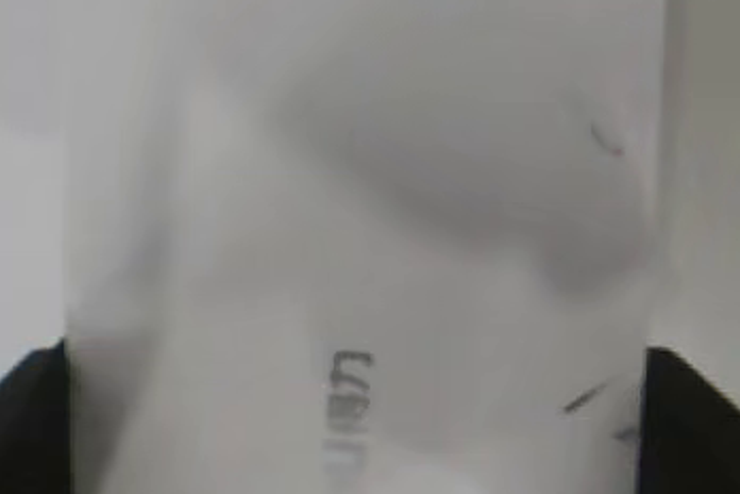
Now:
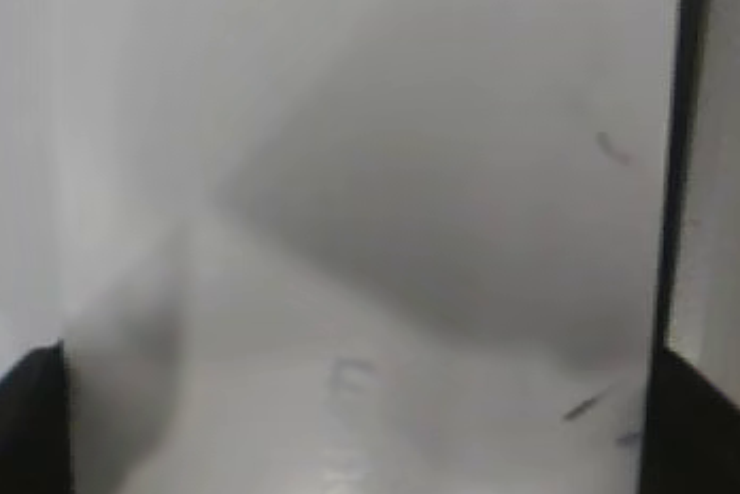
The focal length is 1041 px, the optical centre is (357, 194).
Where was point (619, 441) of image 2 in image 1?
moved
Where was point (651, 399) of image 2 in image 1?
on the gripper
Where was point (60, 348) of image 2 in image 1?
on the gripper
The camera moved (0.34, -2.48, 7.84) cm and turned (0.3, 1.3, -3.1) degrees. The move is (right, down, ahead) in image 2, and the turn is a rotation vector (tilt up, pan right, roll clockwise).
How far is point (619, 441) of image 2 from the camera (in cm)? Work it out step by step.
Same point in image 1: it moved, so can't triangulate
Depth by eye ≈ 10.7 cm
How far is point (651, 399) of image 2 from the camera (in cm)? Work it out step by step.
Same point in image 1: it moves with the camera, so can't triangulate
Depth by eye ≈ 10.4 cm
